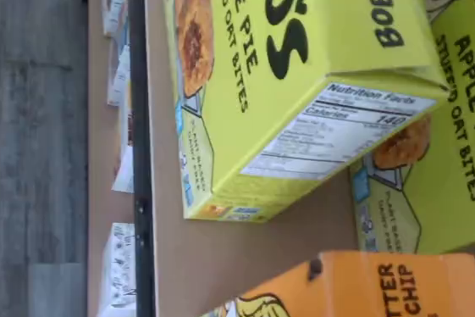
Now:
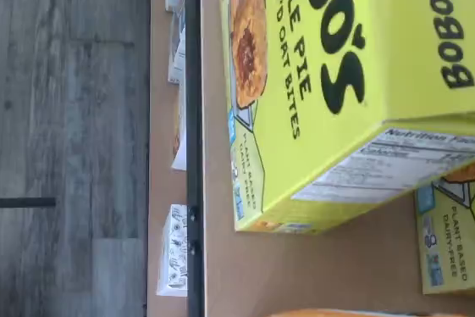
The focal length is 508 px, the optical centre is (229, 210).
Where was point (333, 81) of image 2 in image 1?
[278, 50]
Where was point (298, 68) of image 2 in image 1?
[244, 45]
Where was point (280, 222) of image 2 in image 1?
[229, 206]
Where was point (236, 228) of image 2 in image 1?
[185, 216]
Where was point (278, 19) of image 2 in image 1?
[224, 4]
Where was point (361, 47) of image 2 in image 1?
[304, 12]
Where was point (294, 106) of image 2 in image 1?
[241, 81]
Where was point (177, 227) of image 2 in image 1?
[119, 246]
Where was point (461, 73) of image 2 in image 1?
[391, 34]
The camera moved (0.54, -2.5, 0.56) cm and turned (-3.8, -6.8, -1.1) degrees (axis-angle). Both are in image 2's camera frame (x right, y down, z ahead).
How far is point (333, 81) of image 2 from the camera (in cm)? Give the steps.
In image 1: (278, 50)
Lens distortion: small
Corrected for the turn = (278, 50) rotated by (3.8, 6.8, 1.1) degrees = (345, 10)
Disparity in y = 10 - 81 = -71 px
Pixels from centre = 10 - 210 = -200 px
Depth = (focal length × move down - pixels from centre × move ahead) / disparity = (508 × (-2.5) - (-200) × 0.56) / (-71) = (-1270 - (-112)) / (-71) = -1158 / (-71) = 16.3 cm
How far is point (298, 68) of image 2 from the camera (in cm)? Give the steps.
In image 1: (244, 45)
Lens distortion: small
Corrected for the turn = (244, 45) rotated by (3.8, 6.8, 1.1) degrees = (310, 6)
Disparity in y = 6 - 68 = -62 px
Pixels from centre = 6 - 210 = -204 px
Depth = (focal length × move down - pixels from centre × move ahead) / disparity = (508 × (-2.5) - (-204) × 0.56) / (-62) = (-1270 - (-114.24)) / (-62) = -1155.76 / (-62) = 18.6 cm
